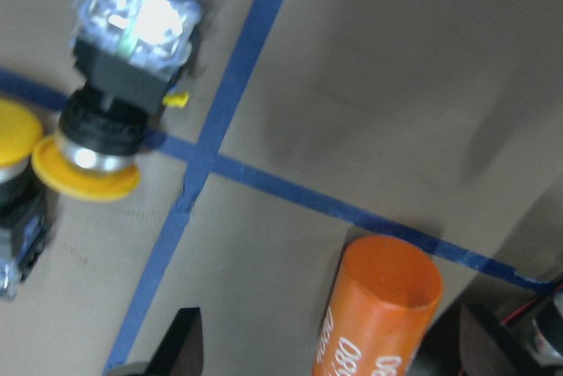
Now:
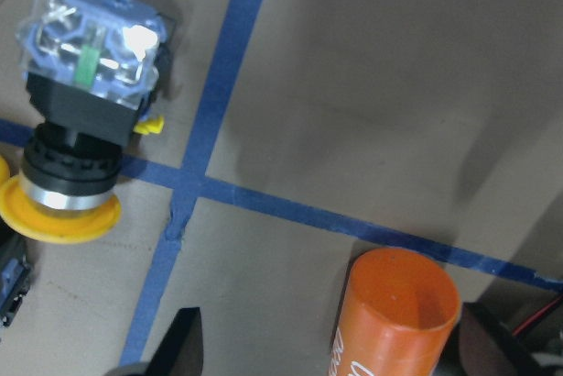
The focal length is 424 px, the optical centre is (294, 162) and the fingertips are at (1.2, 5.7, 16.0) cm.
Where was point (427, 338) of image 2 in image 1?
[411, 317]
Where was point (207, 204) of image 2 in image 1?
[217, 180]
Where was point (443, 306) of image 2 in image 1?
[428, 291]
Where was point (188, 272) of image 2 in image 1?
[193, 245]
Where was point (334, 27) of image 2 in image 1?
[348, 23]
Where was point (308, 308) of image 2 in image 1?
[302, 289]
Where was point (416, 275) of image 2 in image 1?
[405, 262]
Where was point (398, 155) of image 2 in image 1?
[396, 147]
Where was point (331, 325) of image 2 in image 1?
[322, 308]
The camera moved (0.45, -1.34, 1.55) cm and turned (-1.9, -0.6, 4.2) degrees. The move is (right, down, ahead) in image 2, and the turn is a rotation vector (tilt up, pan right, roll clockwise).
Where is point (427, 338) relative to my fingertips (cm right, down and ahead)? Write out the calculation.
Match in image 1: (411, 317)
Lens distortion: small
With the camera's turn undone = (411, 317) rotated by (1.9, 0.6, -4.2) degrees = (425, 293)
Shift in y = 293 - 338 = -45 px
Pixels from centre = 293 - 162 = 131 px
Depth = (focal length * move down - pixels from centre * move ahead) / shift = (424 * (-1.34) - 131 * 1.55) / (-45) = (-568.16 - 203.05) / (-45) = -771.21 / (-45) = 17.1 cm
Right of the camera = (x - centre x) * depth / focal length = (427 - 294) * 17.1 / 424 = 5.4 cm
Down from the camera = (y - centre y) * depth / focal length = (338 - 162) * 17.1 / 424 = 7.1 cm
From the fingertips = (right, down, depth) - fingertips = (5.4, 7.1, 17.1) - (1.2, 5.7, 16.0) = (4.2, 1.4, 1.1) cm
Would the fingertips close on that exact spot? maybe
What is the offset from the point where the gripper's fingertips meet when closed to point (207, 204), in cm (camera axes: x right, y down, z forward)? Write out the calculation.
Match in image 1: (217, 180)
Lens distortion: small
With the camera's turn undone = (217, 180) rotated by (1.9, 0.6, -4.2) degrees = (223, 171)
Shift in y = 171 - 204 = -33 px
Pixels from centre = 171 - 162 = 9 px
Depth = (focal length * move down - pixels from centre * move ahead) / shift = (424 * (-1.34) - 9 * 1.55) / (-33) = (-568.16 - 13.95) / (-33) = -582.11 / (-33) = 17.6 cm
Right of the camera = (x - centre x) * depth / focal length = (207 - 294) * 17.6 / 424 = -3.6 cm
Down from the camera = (y - centre y) * depth / focal length = (204 - 162) * 17.6 / 424 = 1.7 cm
From the fingertips = (right, down, depth) - fingertips = (-3.6, 1.7, 17.6) - (1.2, 5.7, 16.0) = (-4.8, -4.0, 1.6) cm
Would the fingertips close on that exact spot? no
